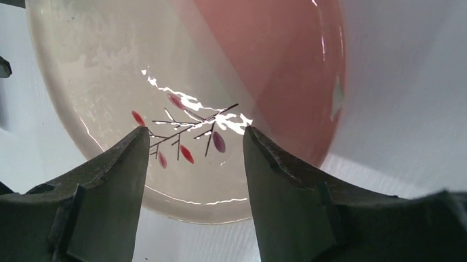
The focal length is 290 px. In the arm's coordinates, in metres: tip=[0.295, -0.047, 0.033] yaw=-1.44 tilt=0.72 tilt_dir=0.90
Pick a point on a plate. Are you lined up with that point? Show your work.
Plate: at (181, 38)
Spot straight below the gripper: (213, 119)
Error right in the image: about -0.022 m
Error up in the image: about 0.043 m
Image right, in the arm's axes = (cos(yaw), sin(yaw)) = (cos(-1.44), sin(-1.44)) = (0.130, -0.991)
Image up, in the arm's axes = (-sin(yaw), cos(yaw)) = (0.991, 0.130)
Move = error right * image right + error up * image up = -0.022 * (0.130, -0.991) + 0.043 * (0.991, 0.130) = (0.040, 0.027) m
New position = tip + move = (0.295, -0.047) + (0.040, 0.027) = (0.335, -0.020) m
Length of the move = sqrt(0.040^2 + 0.027^2) = 0.048 m
Lined up (within 0.02 m)? 0.048 >= 0.02, so no
